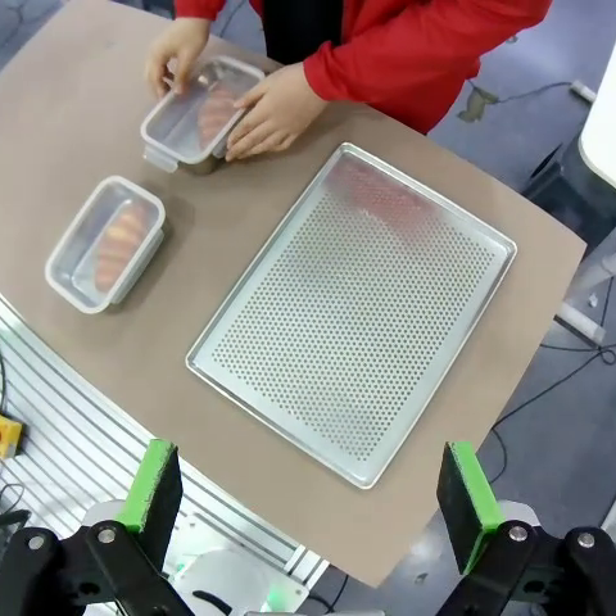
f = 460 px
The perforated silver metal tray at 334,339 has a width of 30.7 cm.
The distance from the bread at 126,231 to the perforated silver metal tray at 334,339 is 33.9 cm.
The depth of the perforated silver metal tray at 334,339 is 62.7 cm.
